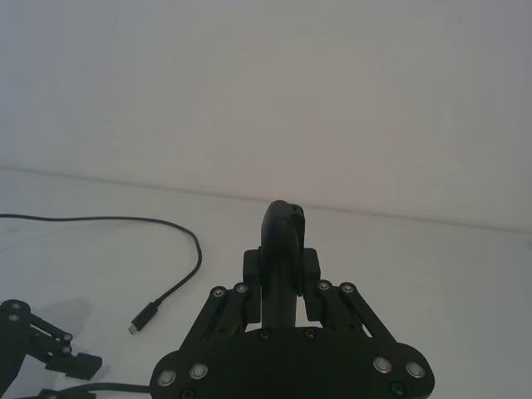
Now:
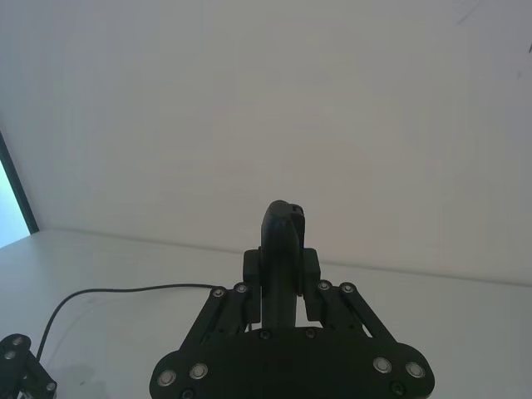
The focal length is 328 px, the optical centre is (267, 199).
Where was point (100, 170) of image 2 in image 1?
[26, 93]
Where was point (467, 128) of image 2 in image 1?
[412, 69]
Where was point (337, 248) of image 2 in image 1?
[282, 187]
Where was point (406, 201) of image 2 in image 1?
[352, 140]
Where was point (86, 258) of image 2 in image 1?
[10, 189]
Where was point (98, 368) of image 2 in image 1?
[24, 284]
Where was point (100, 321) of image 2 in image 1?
[26, 244]
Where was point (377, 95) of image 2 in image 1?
[333, 27]
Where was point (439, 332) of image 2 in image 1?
[372, 255]
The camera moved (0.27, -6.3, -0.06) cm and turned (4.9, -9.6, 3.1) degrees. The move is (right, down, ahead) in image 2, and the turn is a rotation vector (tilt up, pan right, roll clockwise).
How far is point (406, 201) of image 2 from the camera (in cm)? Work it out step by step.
Same point in image 1: (352, 140)
Lens distortion: small
Corrected for the turn = (352, 140) rotated by (-4.9, 9.6, -3.1) degrees = (410, 160)
Shift in y = 160 − 201 = -41 px
Pixels from centre = 160 − 199 = -39 px
Depth = (focal length × move down − pixels from centre × move ahead) ÷ shift = (328 × (-6.3) − (-39) × (-0.06)) ÷ (-41) = (-2066.4 − 2.34) ÷ (-41) = -2068.74 ÷ (-41) = 50.5 cm
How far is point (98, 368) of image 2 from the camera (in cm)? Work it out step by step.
Same point in image 1: (24, 284)
Lens distortion: small
Corrected for the turn = (24, 284) rotated by (-4.9, 9.6, -3.1) degrees = (101, 315)
Shift in y = 315 − 368 = -53 px
Pixels from centre = 315 − 199 = 116 px
Depth = (focal length × move down − pixels from centre × move ahead) ÷ shift = (328 × (-6.3) − 116 × (-0.06)) ÷ (-53) = (-2066.4 − (-6.96)) ÷ (-53) = -2059.44 ÷ (-53) = 38.9 cm
